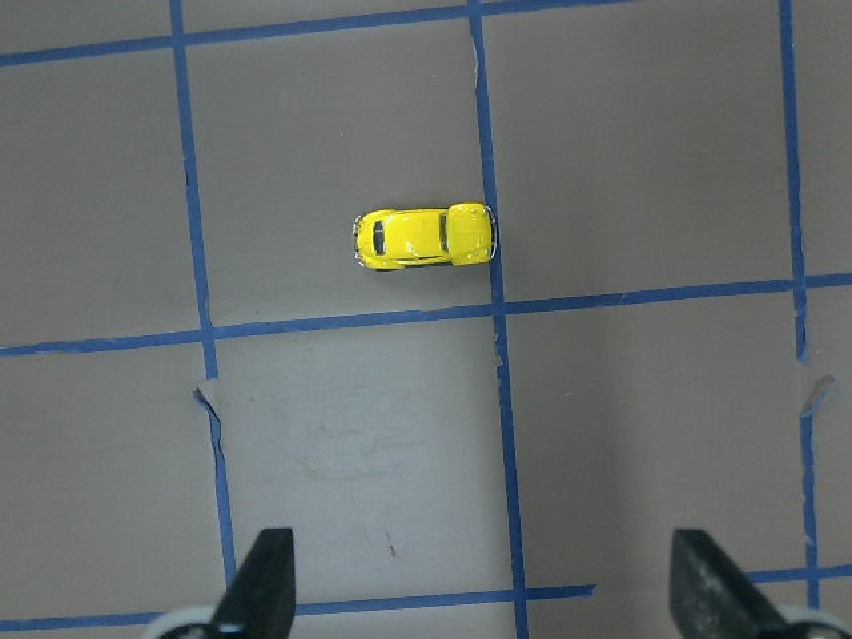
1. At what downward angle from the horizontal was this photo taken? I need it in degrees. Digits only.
86
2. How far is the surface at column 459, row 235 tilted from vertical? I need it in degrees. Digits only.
81
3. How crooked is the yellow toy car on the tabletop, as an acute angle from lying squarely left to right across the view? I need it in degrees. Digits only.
4
